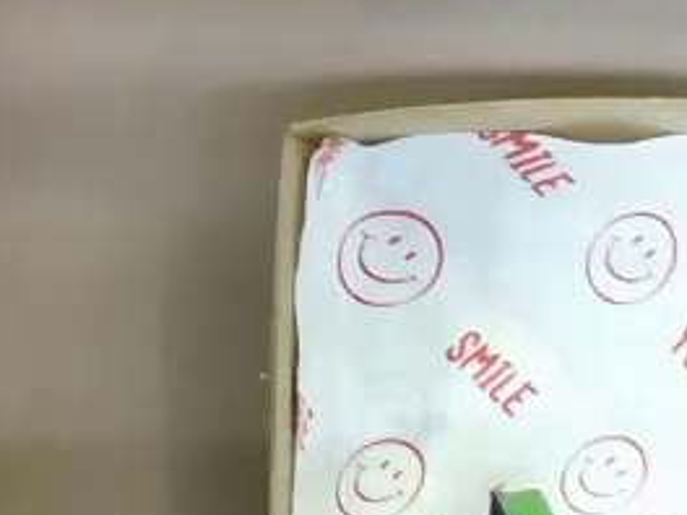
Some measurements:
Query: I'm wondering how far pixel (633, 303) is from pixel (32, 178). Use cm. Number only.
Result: 11.1
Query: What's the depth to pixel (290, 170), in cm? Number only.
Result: 14.7
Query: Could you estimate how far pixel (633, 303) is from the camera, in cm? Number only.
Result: 17.1
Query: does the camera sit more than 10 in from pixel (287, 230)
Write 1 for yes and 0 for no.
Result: 0
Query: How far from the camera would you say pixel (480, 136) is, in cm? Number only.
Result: 15.6
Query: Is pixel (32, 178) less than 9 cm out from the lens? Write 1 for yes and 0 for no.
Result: 0
